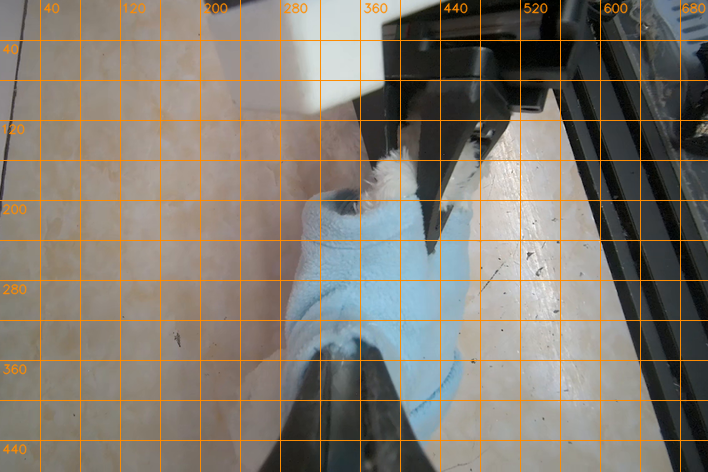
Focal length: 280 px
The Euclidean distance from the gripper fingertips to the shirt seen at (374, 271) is 3.6 centimeters.
